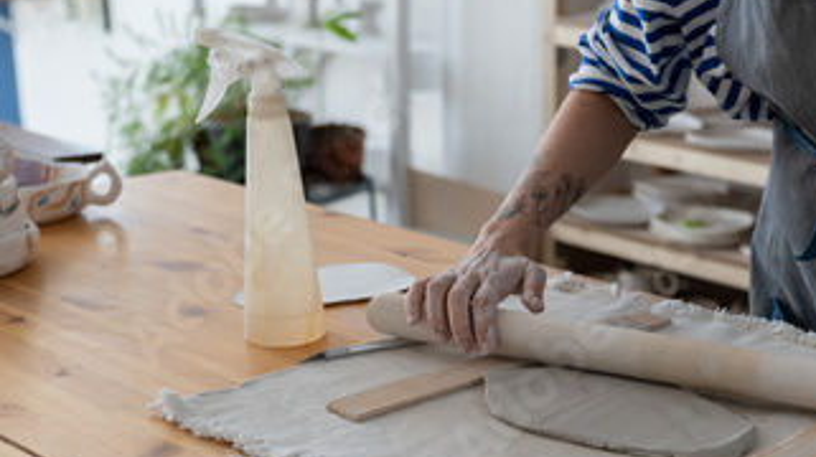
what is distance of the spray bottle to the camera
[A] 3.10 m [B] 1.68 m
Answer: B
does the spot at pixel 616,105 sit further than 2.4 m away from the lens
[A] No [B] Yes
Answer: A
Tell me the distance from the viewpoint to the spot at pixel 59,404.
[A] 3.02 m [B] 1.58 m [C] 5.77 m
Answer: B
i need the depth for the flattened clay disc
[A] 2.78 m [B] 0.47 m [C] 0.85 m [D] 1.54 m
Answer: D
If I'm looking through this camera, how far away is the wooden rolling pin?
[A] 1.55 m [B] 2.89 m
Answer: A
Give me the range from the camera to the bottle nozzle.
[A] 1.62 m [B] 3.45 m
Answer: A
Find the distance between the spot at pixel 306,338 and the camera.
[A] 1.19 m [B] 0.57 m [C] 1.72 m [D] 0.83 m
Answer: C
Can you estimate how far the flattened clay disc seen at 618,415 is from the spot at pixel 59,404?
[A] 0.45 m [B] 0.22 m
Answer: A
